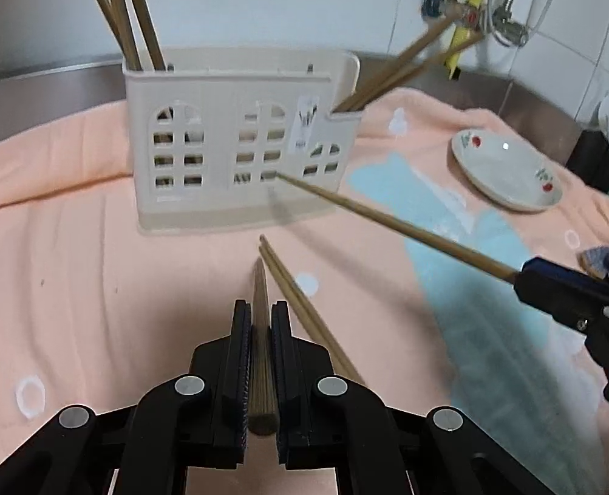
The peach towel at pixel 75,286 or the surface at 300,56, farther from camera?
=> surface at 300,56
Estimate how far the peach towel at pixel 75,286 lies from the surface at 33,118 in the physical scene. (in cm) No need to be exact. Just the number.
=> 18
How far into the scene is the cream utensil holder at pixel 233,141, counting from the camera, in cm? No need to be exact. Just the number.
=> 26
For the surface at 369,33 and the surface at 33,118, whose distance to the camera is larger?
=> surface at 369,33
